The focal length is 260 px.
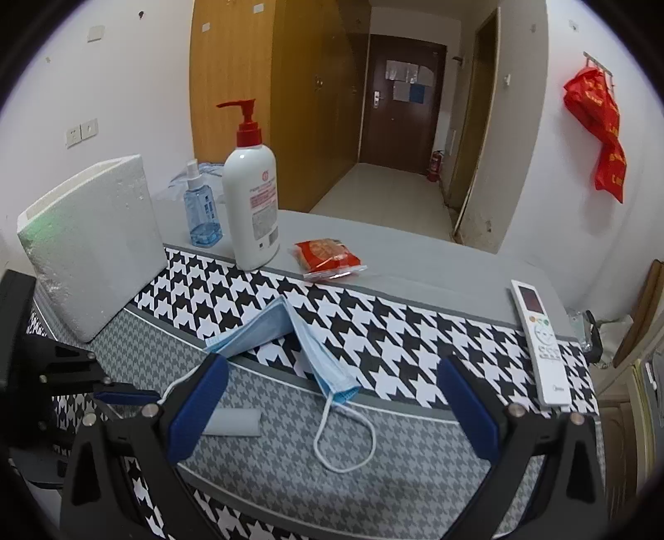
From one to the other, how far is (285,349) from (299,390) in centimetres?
4.2

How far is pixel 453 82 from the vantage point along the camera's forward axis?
228.5 cm

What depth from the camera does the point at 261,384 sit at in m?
0.194

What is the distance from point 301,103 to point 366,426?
1737 millimetres

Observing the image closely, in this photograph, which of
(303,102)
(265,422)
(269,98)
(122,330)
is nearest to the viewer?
(265,422)

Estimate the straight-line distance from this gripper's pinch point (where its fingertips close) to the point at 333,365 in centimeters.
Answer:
6.4

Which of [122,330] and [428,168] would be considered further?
[428,168]

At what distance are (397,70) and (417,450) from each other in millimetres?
3802

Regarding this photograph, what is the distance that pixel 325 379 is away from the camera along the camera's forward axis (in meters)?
0.165

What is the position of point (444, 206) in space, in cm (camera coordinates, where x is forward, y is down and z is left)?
(244.1, -81.0, -119.4)

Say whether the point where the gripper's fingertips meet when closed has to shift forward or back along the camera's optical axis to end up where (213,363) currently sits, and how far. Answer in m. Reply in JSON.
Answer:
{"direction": "back", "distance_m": 0.034}

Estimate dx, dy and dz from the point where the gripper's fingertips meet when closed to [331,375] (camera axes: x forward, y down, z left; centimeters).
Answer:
(4.4, 3.0, 0.2)

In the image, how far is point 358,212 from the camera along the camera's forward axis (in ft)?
7.026

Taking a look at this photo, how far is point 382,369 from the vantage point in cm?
21.1

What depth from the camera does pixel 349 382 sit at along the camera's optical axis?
18.0cm

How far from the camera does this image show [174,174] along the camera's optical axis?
4.016 feet

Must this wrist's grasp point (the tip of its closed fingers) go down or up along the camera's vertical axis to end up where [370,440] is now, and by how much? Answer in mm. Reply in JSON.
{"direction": "down", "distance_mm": 81}

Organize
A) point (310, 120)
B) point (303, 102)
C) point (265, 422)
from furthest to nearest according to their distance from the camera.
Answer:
point (310, 120)
point (303, 102)
point (265, 422)

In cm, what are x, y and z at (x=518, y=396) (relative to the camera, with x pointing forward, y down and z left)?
(18.1, 11.2, -18.3)

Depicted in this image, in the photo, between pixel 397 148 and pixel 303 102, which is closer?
pixel 303 102

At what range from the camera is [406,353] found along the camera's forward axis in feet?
0.736

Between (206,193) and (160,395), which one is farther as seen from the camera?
(206,193)

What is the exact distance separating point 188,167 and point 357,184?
8.660 feet

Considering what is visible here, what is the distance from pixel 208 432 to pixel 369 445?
121 millimetres

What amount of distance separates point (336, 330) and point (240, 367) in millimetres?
98

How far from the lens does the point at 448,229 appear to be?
2.059 meters

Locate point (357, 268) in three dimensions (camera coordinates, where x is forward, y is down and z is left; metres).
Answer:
(0.293, -0.016, -0.028)
